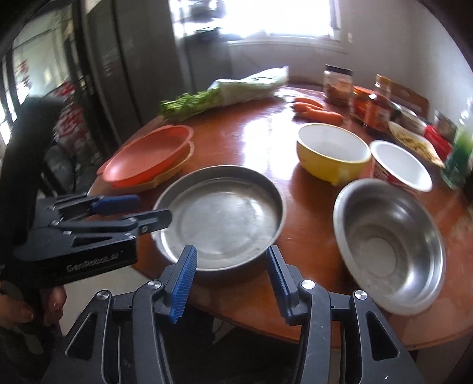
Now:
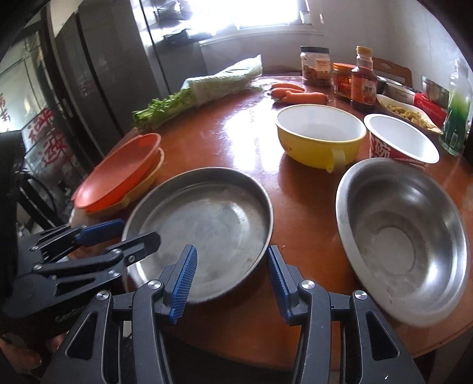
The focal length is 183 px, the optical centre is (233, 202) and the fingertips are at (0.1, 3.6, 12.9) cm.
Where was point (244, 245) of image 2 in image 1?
[255, 237]
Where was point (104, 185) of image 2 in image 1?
[132, 165]
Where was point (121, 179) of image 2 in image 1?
[153, 163]
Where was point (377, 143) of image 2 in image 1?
[378, 167]
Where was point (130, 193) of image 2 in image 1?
[160, 176]
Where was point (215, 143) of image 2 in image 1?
[238, 144]
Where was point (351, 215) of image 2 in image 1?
[346, 223]
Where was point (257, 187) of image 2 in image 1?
[275, 190]
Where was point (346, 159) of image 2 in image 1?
[350, 176]
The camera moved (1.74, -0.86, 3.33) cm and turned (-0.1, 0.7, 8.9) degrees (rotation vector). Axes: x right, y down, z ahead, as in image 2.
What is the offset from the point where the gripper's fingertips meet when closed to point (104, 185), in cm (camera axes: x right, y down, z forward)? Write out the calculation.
In image 1: (132, 165)
Lens distortion: too large to triangulate
Estimated depth ≈ 23.0 cm
Right of the camera ≈ -19.8 cm
Down from the camera ≈ -2.6 cm
From the fingertips = (right, down, depth) − fingertips = (-19.8, -2.6, 23.0) − (0.1, 3.6, 12.9) = (-19.9, -6.2, 10.1) cm
Is that point where the fingertips would close? no
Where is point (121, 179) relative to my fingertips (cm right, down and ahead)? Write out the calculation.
In image 1: (153, 163)
Lens distortion: too large to triangulate
Estimated depth ≈ 23.3 cm
Right of the camera ≈ -16.6 cm
Down from the camera ≈ -3.4 cm
From the fingertips = (right, down, depth) − fingertips = (-16.6, -3.4, 23.3) − (0.1, 3.6, 12.9) = (-16.7, -7.0, 10.4) cm
Is that point where the fingertips would close? no
